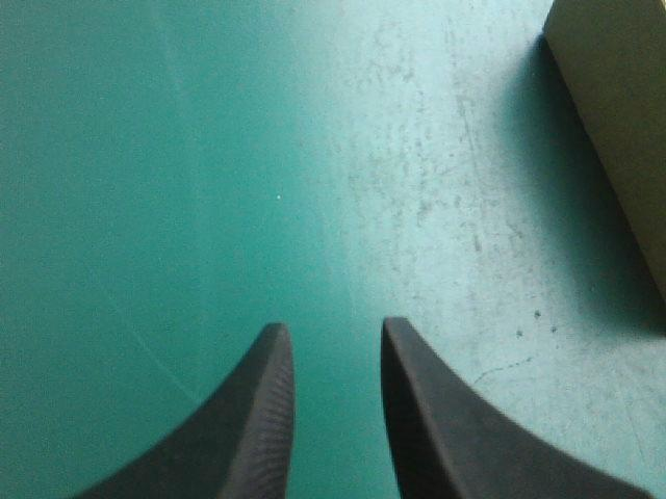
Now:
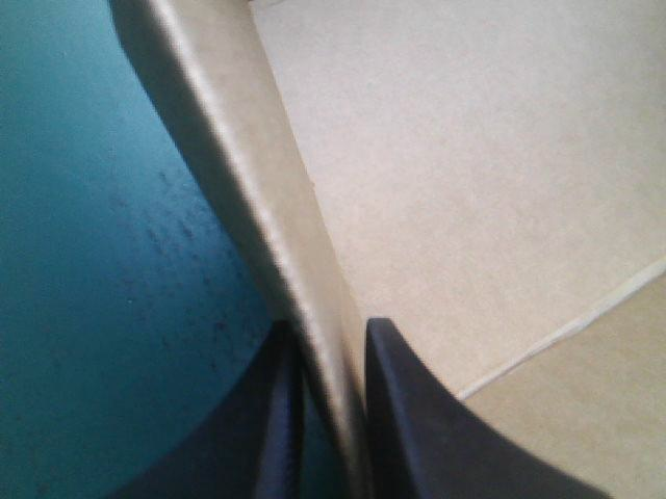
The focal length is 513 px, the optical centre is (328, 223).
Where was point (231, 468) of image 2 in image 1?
on the gripper
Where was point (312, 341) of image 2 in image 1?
moved
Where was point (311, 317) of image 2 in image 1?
moved
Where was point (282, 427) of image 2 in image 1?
on the gripper
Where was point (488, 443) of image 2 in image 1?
on the gripper
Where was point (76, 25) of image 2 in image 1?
out of view
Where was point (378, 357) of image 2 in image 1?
on the gripper
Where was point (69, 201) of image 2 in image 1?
out of view
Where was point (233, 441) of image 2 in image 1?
on the gripper
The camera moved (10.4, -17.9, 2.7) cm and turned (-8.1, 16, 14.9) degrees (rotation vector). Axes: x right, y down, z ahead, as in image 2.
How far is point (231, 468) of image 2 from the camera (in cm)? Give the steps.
Match in image 1: it moves with the camera, so can't triangulate
Depth by eye ≈ 6.5 cm
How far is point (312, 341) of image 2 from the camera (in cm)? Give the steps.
Match in image 1: it moved, so can't triangulate
Depth by eye ≈ 10.3 cm
